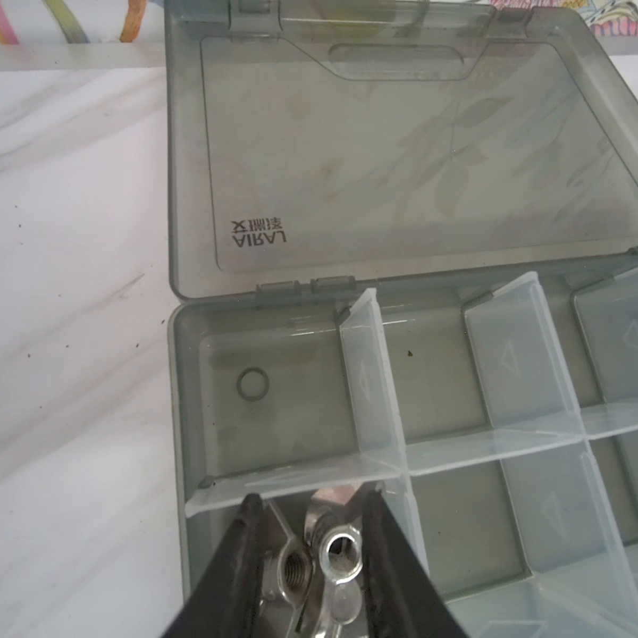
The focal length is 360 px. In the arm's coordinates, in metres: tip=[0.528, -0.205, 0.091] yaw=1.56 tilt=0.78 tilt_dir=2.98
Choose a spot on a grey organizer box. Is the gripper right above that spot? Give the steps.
Grey organizer box: pixel (490, 311)
Going straight down, the gripper lands at: (300, 501)
Offset right in the picture ~ 0.098 m
Offset up in the picture ~ 0.072 m
Picture right, in the arm's axes = (cos(yaw), sin(yaw)) = (cos(1.56), sin(1.56)) = (0.011, 1.000)
Picture up, in the arm's axes = (-sin(yaw), cos(yaw)) = (-1.000, 0.011)
Move = offset right * picture right + offset up * picture up = 0.098 * (0.011, 1.000) + 0.072 * (-1.000, 0.011) = (-0.071, 0.099) m
New position = tip + move = (0.528, -0.205) + (-0.071, 0.099) = (0.457, -0.106) m
Length of the move = sqrt((-0.071)**2 + 0.099**2) = 0.122 m
Lined up (within 0.02 m)? 0.122 >= 0.02, so no
